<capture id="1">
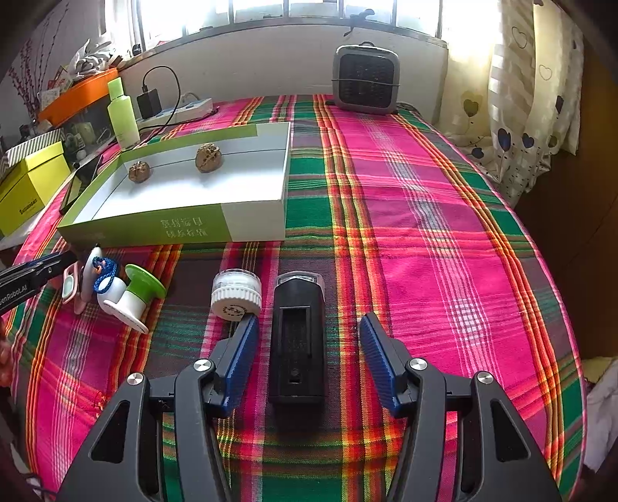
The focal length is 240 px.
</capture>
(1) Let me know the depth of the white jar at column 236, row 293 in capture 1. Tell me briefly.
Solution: Depth: 0.111 metres.
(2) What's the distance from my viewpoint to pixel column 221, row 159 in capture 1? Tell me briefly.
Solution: Roughly 0.226 metres.
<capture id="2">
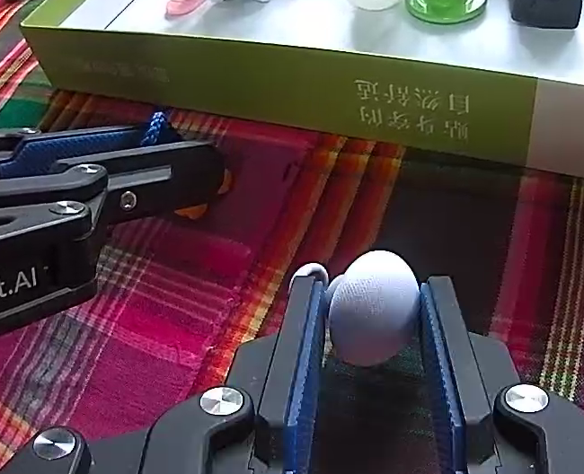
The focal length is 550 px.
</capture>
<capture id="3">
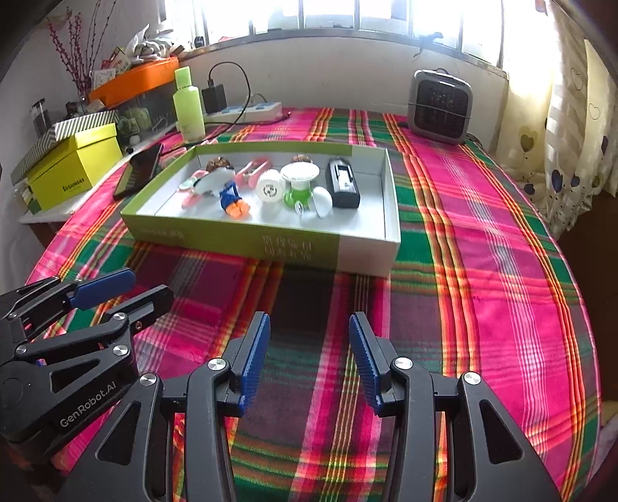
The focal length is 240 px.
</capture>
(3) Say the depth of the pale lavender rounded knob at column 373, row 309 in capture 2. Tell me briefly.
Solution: 0.112 metres.
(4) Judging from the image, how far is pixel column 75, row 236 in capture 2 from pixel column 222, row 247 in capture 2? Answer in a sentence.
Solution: That's roughly 0.068 metres.
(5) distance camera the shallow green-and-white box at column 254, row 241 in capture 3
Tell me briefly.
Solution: Approximately 0.161 metres.
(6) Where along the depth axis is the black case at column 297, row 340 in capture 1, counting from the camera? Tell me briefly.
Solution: About 0.101 metres.
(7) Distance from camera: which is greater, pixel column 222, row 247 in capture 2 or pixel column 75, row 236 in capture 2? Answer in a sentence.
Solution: Pixel column 222, row 247 in capture 2 sits farther back.
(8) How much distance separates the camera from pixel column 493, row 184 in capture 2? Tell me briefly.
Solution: About 0.152 metres from the camera.
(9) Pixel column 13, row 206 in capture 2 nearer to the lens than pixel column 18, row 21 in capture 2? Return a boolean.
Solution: true
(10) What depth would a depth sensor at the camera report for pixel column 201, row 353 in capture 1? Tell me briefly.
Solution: Close to 0.115 metres.
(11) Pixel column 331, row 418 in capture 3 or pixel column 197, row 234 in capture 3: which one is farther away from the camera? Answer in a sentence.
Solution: Pixel column 197, row 234 in capture 3 is deeper.
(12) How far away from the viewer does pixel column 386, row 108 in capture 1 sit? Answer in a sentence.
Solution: Its depth is about 0.343 metres.
